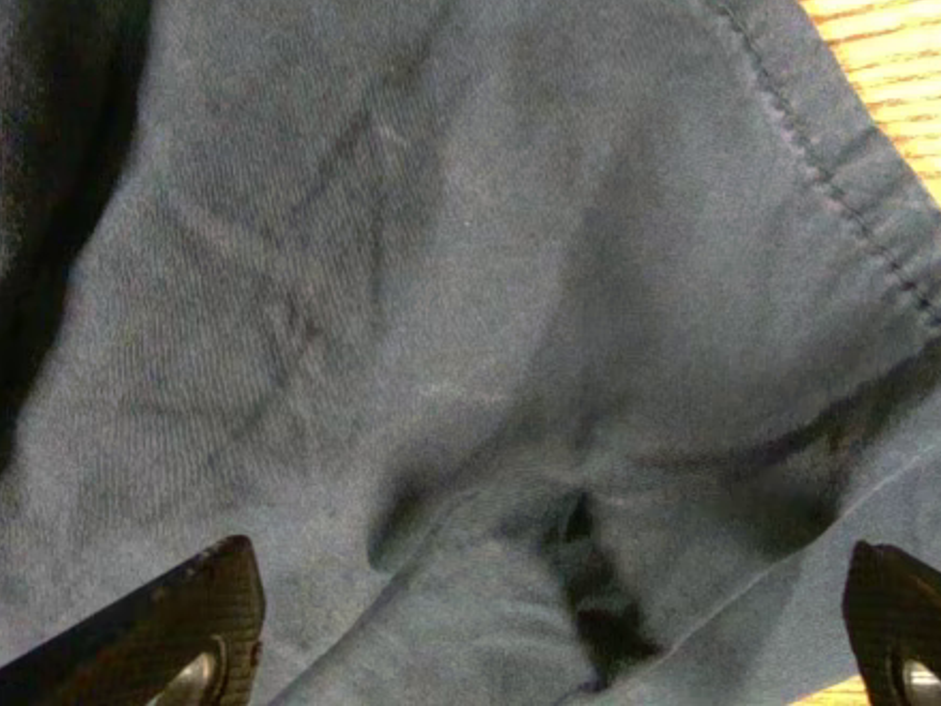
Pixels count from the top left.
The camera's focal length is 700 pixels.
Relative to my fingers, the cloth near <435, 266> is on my left.
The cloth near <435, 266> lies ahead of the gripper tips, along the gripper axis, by 2.9 cm.
